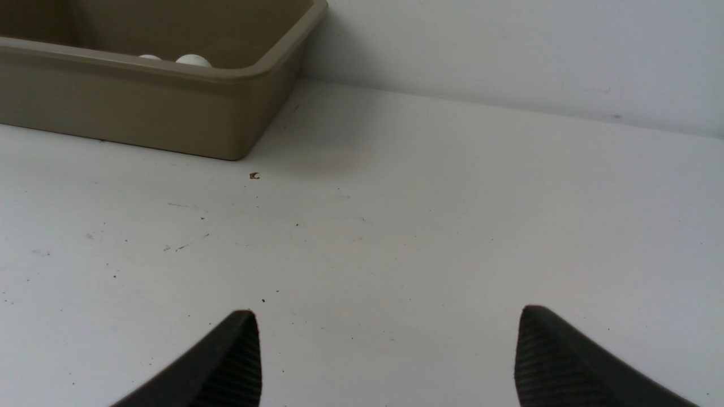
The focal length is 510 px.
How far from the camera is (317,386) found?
0.908 ft

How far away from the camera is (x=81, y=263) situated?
332mm

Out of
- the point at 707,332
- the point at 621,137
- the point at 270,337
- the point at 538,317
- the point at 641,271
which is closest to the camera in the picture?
the point at 538,317

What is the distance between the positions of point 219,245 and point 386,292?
120 mm

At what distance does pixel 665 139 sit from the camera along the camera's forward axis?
53.3 centimetres

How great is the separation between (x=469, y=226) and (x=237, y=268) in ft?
0.571

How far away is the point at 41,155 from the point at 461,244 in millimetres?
343

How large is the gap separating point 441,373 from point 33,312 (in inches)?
9.38

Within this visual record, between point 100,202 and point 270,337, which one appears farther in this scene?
point 100,202

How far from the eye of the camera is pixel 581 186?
45.1 cm

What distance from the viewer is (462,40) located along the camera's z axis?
545mm

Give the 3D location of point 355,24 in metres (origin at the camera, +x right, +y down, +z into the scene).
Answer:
(-0.019, -0.202, 0.549)

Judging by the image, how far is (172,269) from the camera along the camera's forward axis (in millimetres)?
333

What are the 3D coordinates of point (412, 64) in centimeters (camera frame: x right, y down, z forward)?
(4.3, -16.4, 56.8)

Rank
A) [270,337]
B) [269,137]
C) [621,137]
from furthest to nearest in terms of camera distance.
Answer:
[621,137]
[269,137]
[270,337]

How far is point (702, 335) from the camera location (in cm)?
32.6

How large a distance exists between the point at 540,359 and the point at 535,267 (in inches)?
10.66

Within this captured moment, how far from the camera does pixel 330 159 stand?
45.3 centimetres

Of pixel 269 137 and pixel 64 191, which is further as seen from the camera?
pixel 269 137

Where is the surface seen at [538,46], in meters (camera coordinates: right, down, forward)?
(0.172, -0.174, 0.537)

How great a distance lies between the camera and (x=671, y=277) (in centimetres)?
36.7

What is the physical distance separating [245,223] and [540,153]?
28.5cm

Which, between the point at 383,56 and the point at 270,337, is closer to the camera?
the point at 270,337
